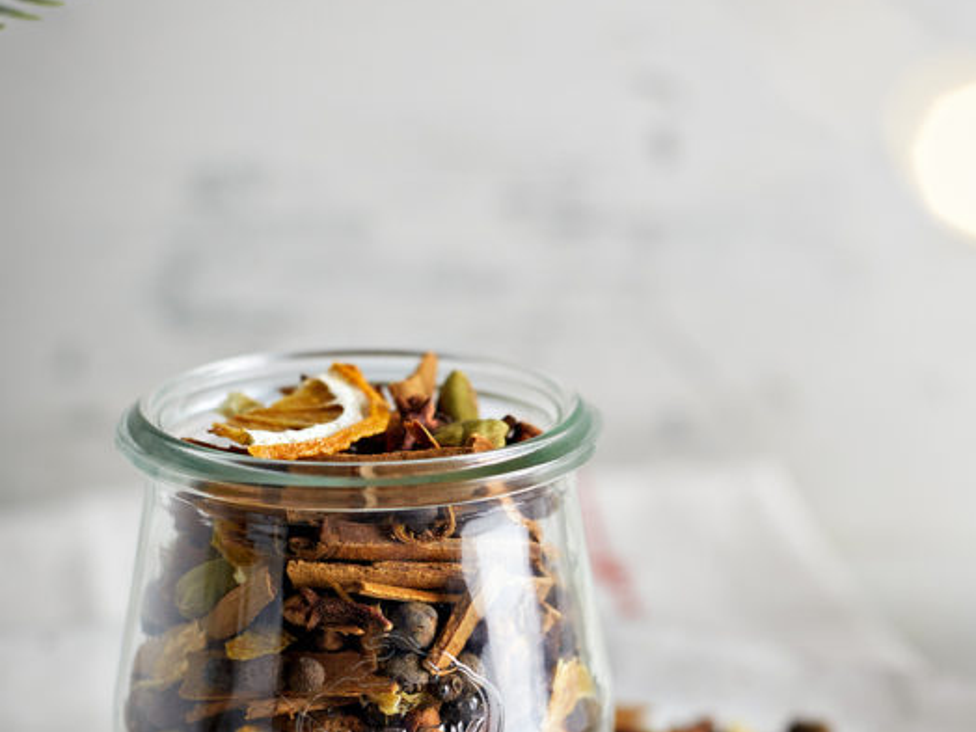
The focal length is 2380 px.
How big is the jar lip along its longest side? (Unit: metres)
0.070 meters end to end.
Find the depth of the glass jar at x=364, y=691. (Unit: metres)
0.330 meters, roughly.
